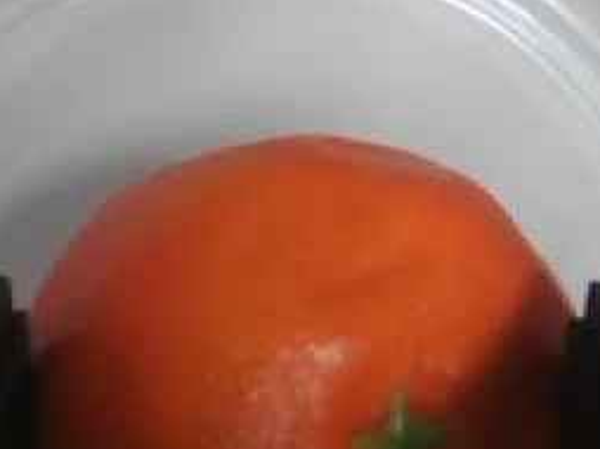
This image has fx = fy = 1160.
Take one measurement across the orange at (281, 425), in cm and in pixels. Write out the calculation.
Real span ≈ 5.1 cm
Opposite edges: (41, 425), (558, 425)
Apparent span = 558 - 41 = 517 px
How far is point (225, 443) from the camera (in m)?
0.103
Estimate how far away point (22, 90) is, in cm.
20.5
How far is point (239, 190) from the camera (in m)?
0.119
